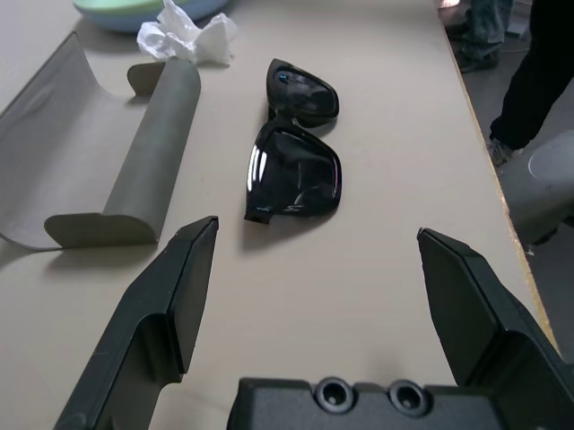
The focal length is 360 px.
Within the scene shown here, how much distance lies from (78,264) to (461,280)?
189 millimetres

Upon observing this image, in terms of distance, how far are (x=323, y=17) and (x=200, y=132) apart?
201mm

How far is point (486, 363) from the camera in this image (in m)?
0.082

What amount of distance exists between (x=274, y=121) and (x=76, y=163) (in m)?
0.146

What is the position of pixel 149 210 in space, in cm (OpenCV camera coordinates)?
(-7.2, -0.3, 18.5)

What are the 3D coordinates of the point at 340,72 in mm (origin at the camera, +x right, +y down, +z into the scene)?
(45, -120, 290)

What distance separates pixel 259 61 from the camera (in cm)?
31.4

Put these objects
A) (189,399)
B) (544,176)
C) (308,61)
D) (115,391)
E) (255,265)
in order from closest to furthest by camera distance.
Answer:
(115,391) < (189,399) < (255,265) < (308,61) < (544,176)

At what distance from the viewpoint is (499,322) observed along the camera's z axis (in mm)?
78

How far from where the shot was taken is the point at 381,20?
34.0 centimetres

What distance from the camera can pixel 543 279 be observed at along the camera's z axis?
87.0 cm

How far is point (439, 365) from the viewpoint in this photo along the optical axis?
0.142 metres

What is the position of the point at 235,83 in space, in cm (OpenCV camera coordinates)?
(-4.3, -11.2, 29.4)

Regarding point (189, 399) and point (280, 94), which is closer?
point (189, 399)

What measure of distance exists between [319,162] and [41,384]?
0.175 metres

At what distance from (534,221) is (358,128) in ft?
0.934

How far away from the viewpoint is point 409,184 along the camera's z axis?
8.13 inches

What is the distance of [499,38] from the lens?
1.387 m

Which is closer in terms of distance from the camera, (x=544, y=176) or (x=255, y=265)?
(x=255, y=265)

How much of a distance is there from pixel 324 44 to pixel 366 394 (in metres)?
0.325

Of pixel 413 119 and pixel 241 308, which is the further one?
pixel 413 119

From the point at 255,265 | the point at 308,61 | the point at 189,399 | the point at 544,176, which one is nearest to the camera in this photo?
the point at 189,399

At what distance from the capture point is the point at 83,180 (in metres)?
0.233
